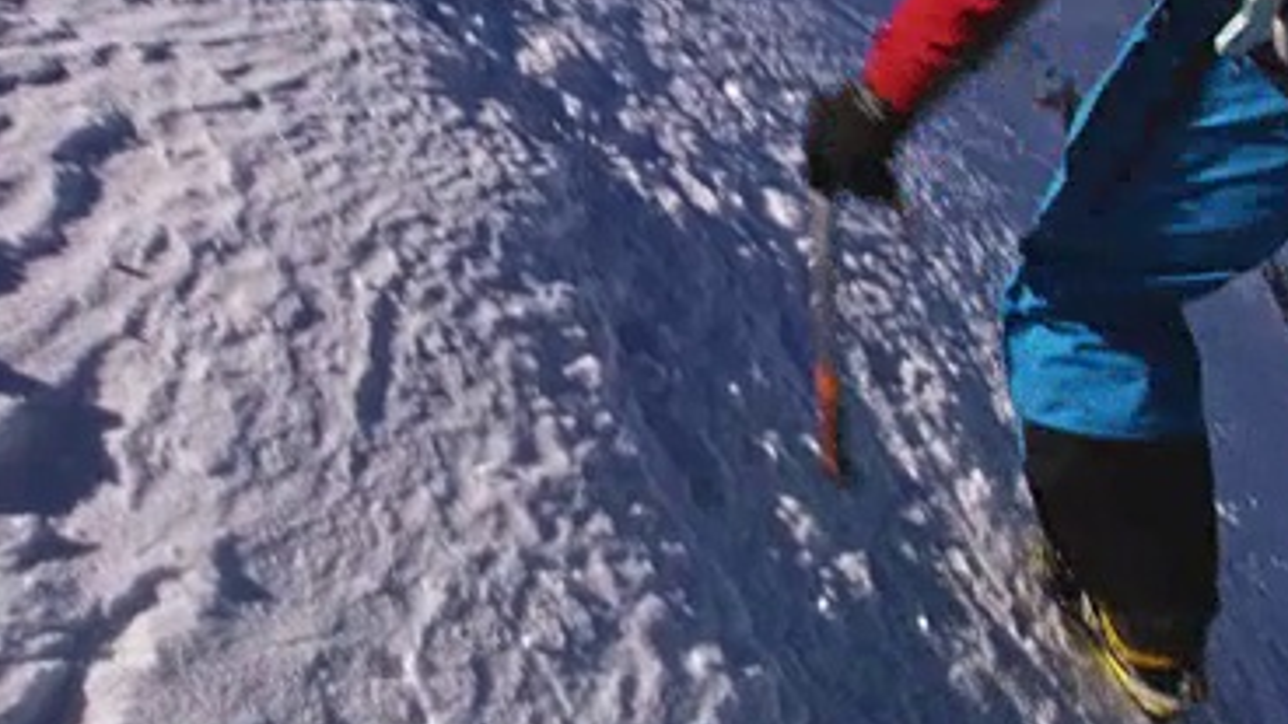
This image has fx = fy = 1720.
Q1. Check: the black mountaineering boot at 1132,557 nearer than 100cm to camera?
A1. No

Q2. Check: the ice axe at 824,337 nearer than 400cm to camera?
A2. Yes

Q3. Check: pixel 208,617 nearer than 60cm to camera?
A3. No

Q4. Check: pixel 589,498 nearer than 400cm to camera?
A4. Yes

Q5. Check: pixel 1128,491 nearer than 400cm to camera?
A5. Yes

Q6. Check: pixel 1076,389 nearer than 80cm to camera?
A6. No

